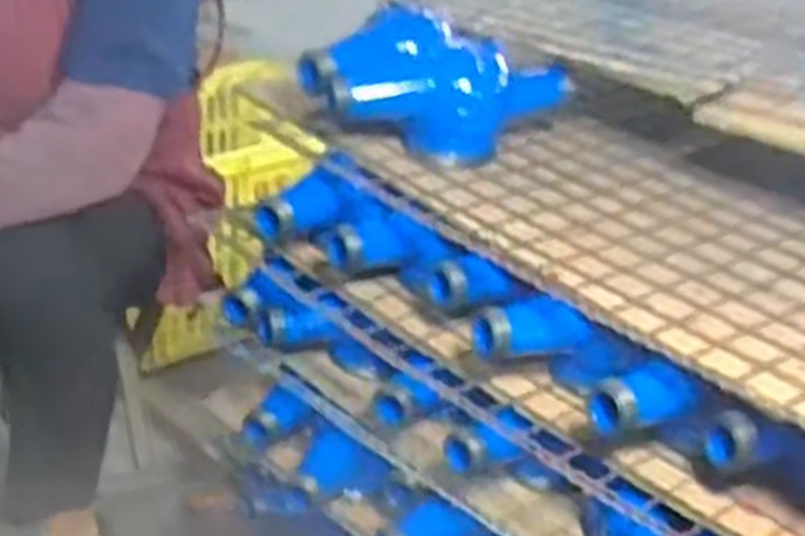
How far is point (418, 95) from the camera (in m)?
0.938
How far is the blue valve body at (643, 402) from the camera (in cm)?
76.5
